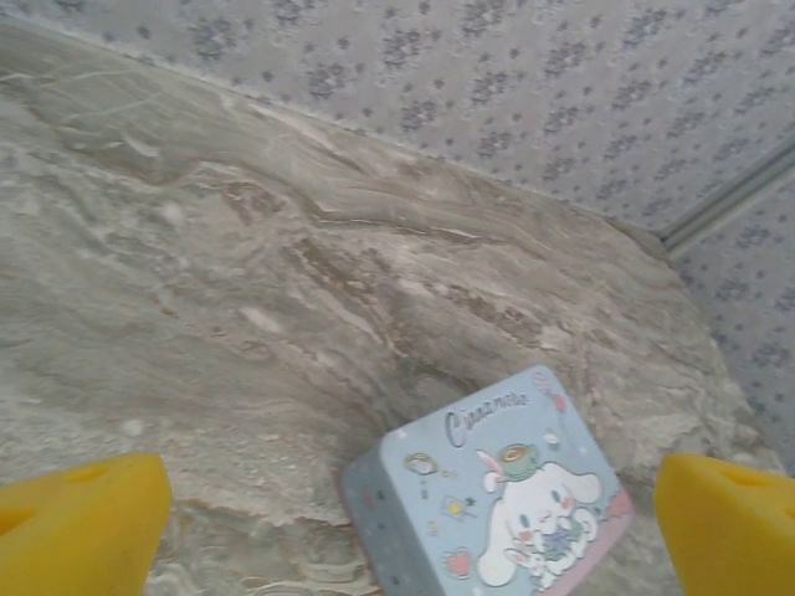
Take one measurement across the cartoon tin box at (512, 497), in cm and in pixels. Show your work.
Real span ≈ 18.2 cm
Endpoints: (372, 562), (603, 455)
Span in the image = √((603 - 372)² + (562 - 455)²) = 255 px
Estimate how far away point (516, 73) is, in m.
0.549
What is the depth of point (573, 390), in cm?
50.1
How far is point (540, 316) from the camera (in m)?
0.543
